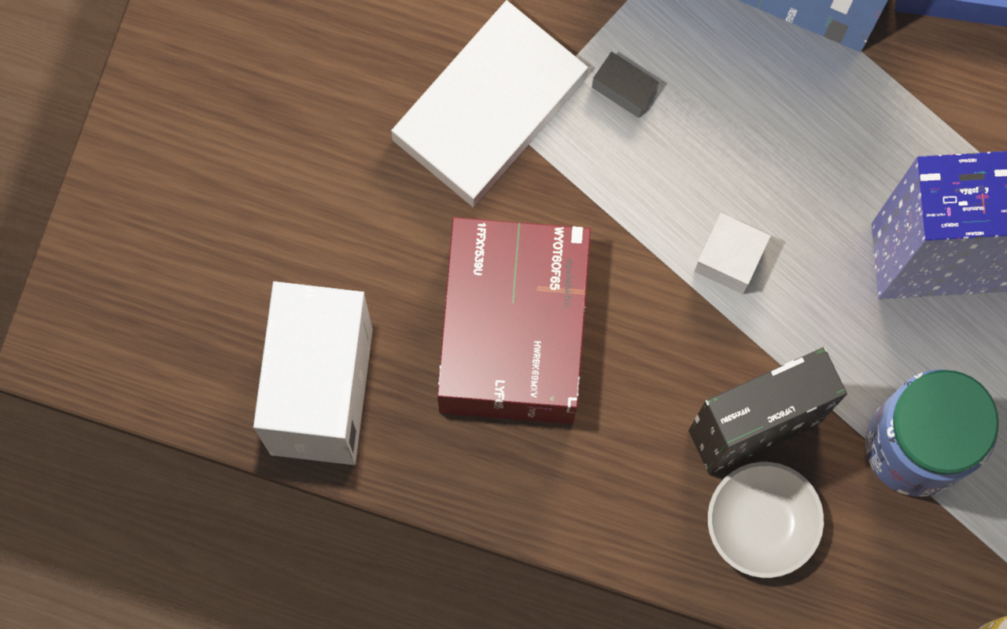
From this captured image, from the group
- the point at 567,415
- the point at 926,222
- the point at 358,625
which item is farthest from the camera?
the point at 358,625

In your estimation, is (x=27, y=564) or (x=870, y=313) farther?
(x=27, y=564)

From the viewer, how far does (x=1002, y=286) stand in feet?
6.534

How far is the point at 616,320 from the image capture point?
2008 mm

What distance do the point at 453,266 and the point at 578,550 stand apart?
0.774 feet

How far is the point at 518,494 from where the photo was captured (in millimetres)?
1984

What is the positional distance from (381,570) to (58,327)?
0.802 metres

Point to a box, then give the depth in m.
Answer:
(766, 410), 1.837 m

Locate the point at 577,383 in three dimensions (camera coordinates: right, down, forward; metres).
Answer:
(0.054, 0.050, 1.911)

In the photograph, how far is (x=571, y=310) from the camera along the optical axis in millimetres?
1921

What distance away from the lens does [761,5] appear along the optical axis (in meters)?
2.040

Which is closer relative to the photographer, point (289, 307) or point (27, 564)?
point (289, 307)

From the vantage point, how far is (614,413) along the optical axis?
78.57 inches

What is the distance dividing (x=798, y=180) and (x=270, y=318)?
44.0 cm

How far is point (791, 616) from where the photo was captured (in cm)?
197.0

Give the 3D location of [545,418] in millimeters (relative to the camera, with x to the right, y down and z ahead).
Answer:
(31, 78, 1977)

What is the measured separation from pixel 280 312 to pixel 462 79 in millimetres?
267

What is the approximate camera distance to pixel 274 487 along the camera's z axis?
2749 mm
